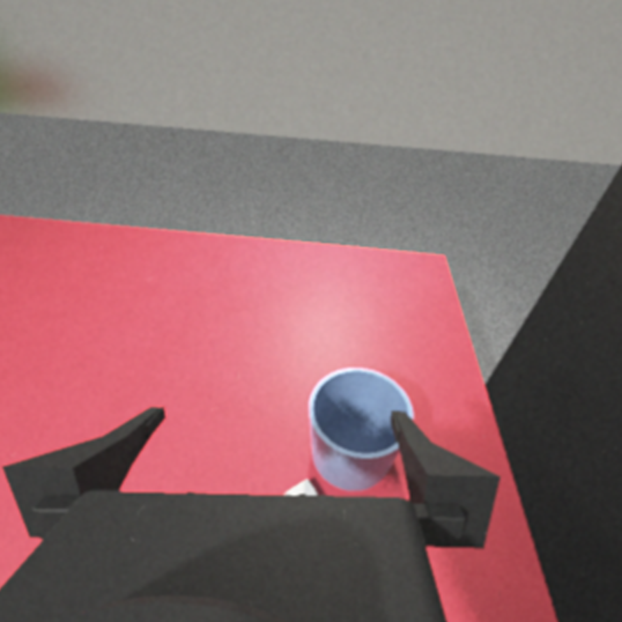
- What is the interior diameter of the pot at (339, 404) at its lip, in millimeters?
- about 101 millimetres
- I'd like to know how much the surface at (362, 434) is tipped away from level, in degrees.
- about 0°
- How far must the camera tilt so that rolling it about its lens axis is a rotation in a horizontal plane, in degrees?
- about 50°
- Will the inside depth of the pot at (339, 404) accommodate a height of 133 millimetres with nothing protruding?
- no
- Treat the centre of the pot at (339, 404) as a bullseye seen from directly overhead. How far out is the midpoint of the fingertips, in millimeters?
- about 131 millimetres
